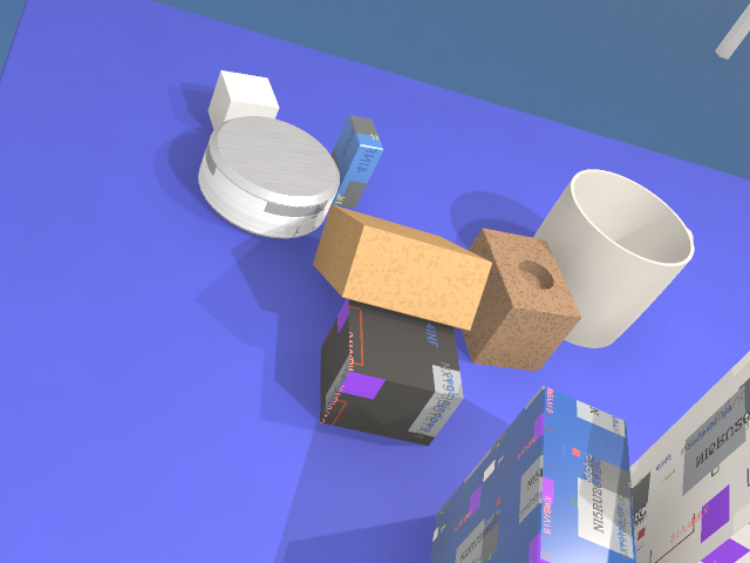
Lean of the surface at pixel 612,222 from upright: 1 degree
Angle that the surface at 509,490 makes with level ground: 90 degrees
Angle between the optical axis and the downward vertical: 51 degrees
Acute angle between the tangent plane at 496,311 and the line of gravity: 0 degrees
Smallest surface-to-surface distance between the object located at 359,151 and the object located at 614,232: 0.12 meters
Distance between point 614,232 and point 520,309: 0.16 meters
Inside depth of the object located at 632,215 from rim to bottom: 0.08 meters
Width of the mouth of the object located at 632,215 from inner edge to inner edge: 0.09 meters
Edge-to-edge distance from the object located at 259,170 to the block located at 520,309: 0.09 meters
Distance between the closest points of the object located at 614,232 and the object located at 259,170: 0.14 meters
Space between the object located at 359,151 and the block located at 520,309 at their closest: 0.08 meters
